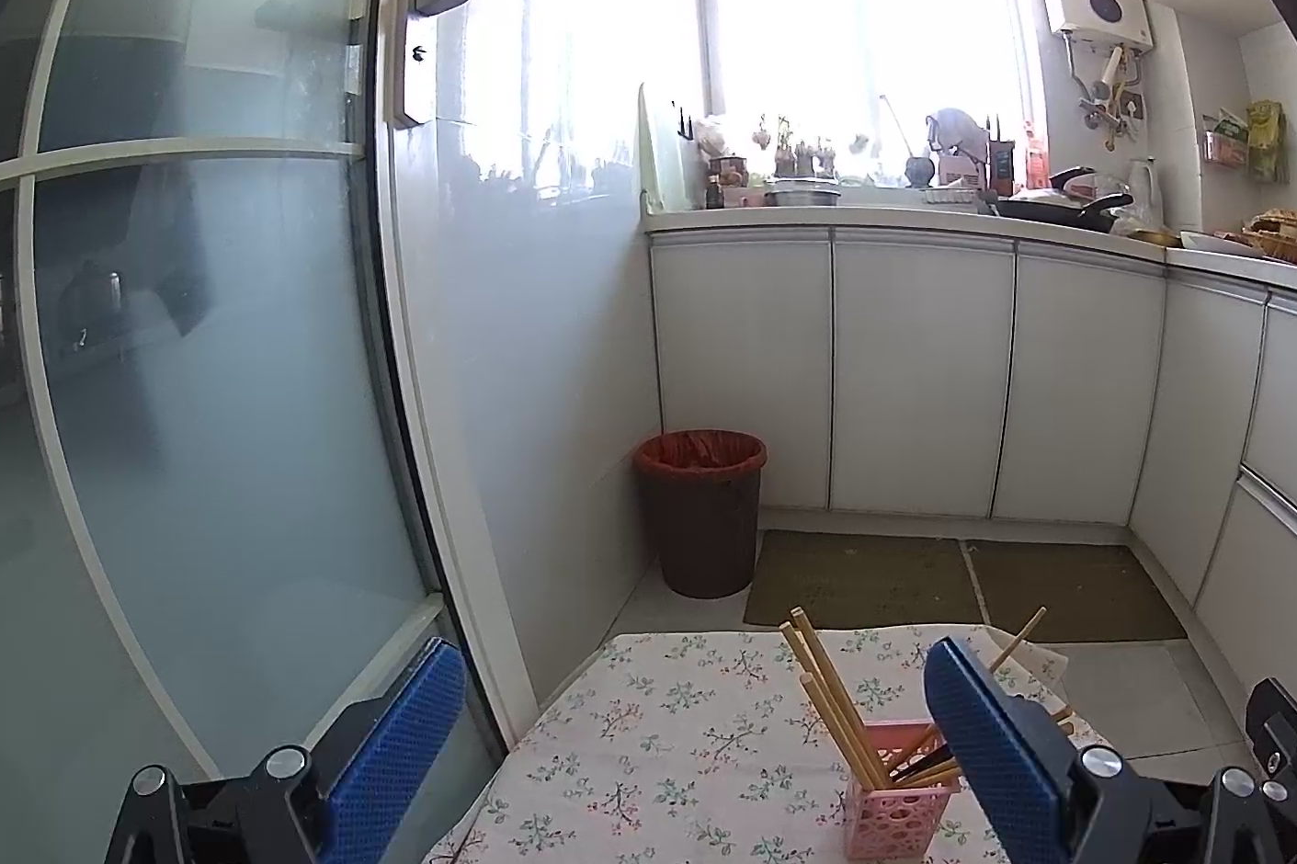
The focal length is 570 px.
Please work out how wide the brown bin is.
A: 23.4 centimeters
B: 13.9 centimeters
A
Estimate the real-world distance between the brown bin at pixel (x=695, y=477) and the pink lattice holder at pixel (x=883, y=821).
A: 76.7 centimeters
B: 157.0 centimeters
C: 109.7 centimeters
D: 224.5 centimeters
A
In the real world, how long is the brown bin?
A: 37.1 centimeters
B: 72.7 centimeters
A
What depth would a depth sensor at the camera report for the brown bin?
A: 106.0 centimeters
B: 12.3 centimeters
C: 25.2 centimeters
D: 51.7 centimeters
A
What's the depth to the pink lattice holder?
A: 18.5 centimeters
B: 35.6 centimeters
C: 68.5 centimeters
B
